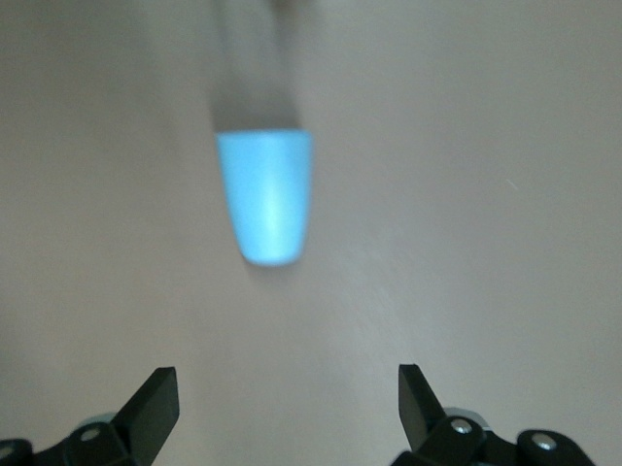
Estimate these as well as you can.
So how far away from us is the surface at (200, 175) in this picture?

roughly 13.2 inches

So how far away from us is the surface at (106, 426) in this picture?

roughly 4.3 inches

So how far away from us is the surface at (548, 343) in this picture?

roughly 14.5 inches

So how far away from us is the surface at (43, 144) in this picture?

roughly 13.0 inches

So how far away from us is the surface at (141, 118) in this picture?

roughly 12.8 inches

